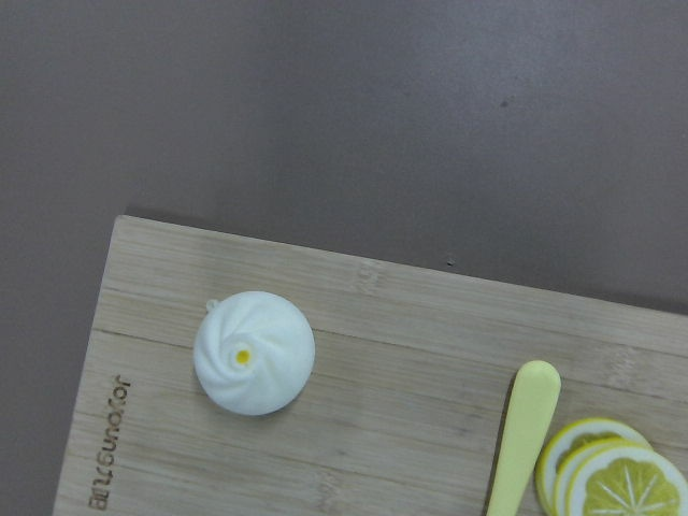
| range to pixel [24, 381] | 28.5 cm |
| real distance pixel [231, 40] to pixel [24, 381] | 23.2 cm |
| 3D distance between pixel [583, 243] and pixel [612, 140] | 6.0 cm |
